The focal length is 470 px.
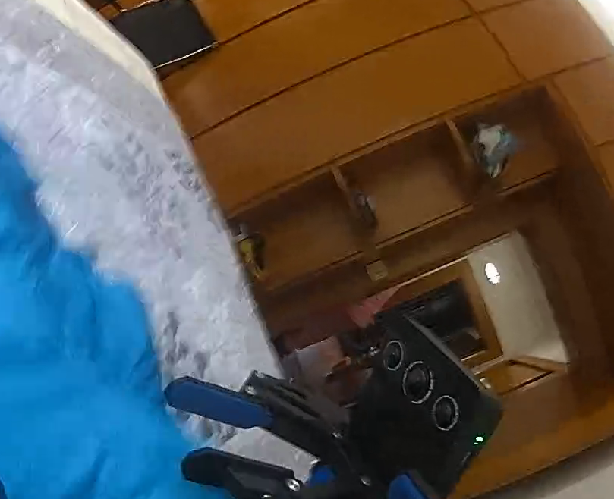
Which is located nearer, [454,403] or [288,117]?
[454,403]

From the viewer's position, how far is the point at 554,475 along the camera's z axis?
144.2 cm

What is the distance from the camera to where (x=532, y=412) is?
1.844 metres

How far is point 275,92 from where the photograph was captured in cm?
185.9

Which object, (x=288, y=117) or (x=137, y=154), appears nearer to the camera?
(x=137, y=154)

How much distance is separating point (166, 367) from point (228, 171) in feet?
4.877

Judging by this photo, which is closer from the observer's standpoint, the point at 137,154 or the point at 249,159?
the point at 137,154

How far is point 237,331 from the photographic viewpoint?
694 millimetres

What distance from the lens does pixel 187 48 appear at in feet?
6.197

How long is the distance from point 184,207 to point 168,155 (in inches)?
4.30

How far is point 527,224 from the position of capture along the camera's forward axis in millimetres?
2138

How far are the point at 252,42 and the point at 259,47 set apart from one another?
4.6 centimetres

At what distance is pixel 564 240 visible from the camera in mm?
2066

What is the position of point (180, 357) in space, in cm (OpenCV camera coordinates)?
(-13.3, 11.3, 46.9)

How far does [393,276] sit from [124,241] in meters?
1.885

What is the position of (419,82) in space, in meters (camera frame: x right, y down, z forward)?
(0.472, -0.679, 1.765)

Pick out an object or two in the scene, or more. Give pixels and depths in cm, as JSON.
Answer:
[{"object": "grey patterned bed cover", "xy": [80, 101], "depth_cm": 50.9}]

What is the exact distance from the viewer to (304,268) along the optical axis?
2009mm
